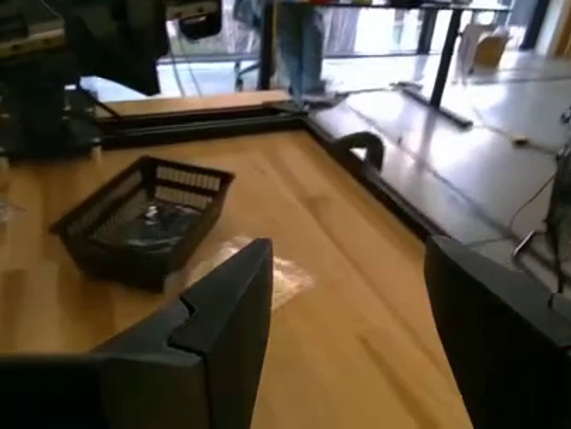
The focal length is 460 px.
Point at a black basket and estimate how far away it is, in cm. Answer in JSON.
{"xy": [157, 180], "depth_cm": 51.5}
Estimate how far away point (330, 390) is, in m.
0.34
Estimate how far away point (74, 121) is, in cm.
60.5
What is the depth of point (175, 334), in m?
0.06
